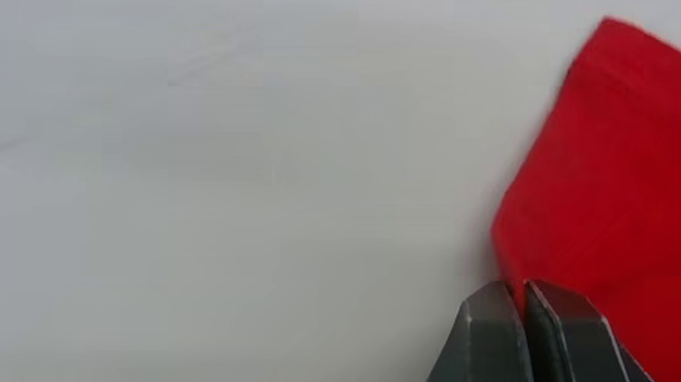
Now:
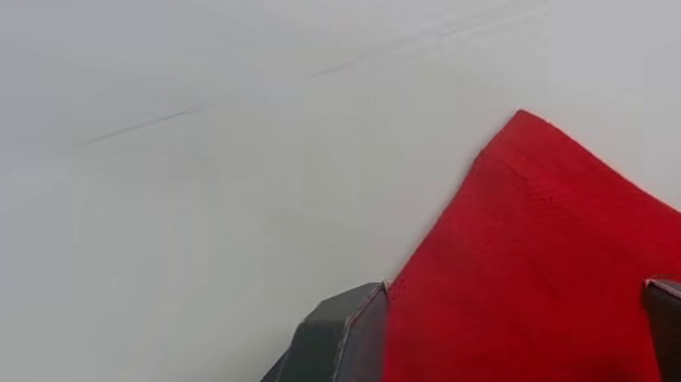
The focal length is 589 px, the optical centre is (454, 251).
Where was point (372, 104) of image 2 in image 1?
[383, 60]
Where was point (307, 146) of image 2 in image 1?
[316, 116]
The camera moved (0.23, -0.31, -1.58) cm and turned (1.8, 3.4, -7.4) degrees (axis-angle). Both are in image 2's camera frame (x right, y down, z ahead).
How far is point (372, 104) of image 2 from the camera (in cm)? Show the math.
Match in image 1: (383, 60)
Lens distortion: small
Without the rotation = (383, 60) rotated by (-1.8, -3.4, 7.4) degrees = (372, 69)
Disparity in y = 69 − 104 = -35 px
Pixels from centre = 69 − 251 = -182 px
Depth = (focal length × move down − pixels from centre × move ahead) ÷ disparity = (589 × (-0.31) − (-182) × (-1.58)) ÷ (-35) = (-182.59 − 287.56) ÷ (-35) = -470.15 ÷ (-35) = 13.4 cm
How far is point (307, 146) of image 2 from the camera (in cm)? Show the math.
Match in image 1: (316, 116)
Lens distortion: small
Without the rotation = (316, 116) rotated by (-1.8, -3.4, 7.4) degrees = (297, 114)
Disparity in y = 114 − 146 = -32 px
Pixels from centre = 114 − 251 = -137 px
Depth = (focal length × move down − pixels from centre × move ahead) ÷ disparity = (589 × (-0.31) − (-137) × (-1.58)) ÷ (-32) = (-182.59 − 216.46) ÷ (-32) = -399.05 ÷ (-32) = 12.5 cm
